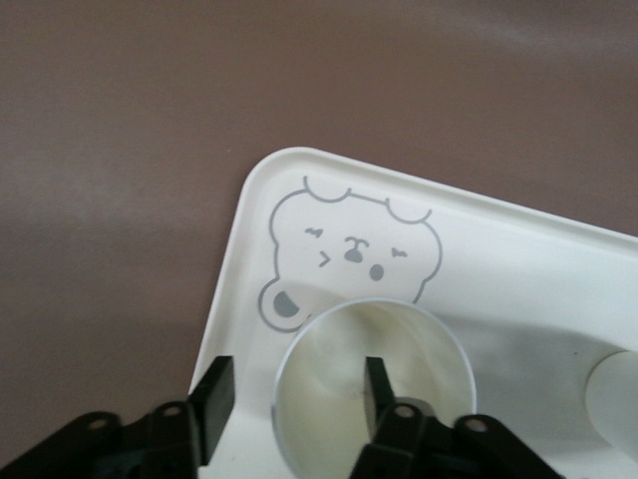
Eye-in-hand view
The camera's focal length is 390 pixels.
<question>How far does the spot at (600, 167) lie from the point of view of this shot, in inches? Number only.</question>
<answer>9.6</answer>
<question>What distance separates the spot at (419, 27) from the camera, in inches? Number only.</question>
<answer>9.4</answer>
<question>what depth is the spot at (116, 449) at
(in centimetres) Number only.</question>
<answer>10.7</answer>
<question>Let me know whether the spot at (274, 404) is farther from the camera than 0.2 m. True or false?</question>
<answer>False</answer>
